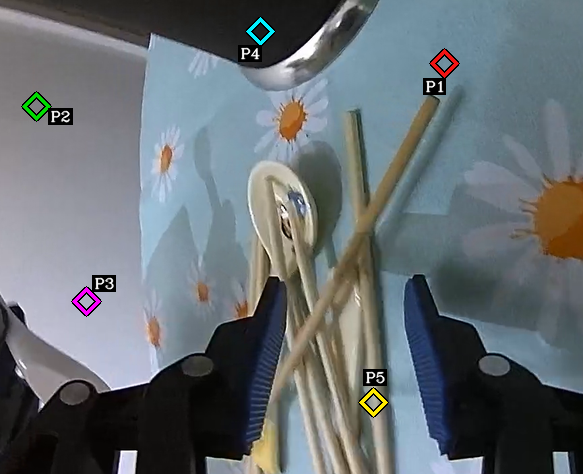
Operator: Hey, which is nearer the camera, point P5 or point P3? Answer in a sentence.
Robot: Measured from the camera, the closer of point P5 and point P3 is point P5.
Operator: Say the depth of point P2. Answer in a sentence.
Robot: The picture puts point P2 at a depth of 48.8 in.
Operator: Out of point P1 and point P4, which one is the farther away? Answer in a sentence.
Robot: Comparing how far point P1 and point P4 are from the camera, the farther is point P4.
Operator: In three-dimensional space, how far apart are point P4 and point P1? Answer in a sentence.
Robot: The real-world distance between point P4 and point P1 is approximately 3.2 in.
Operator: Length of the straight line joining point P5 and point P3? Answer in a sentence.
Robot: distance from point P5 to point P3 is roughly 51.2 in
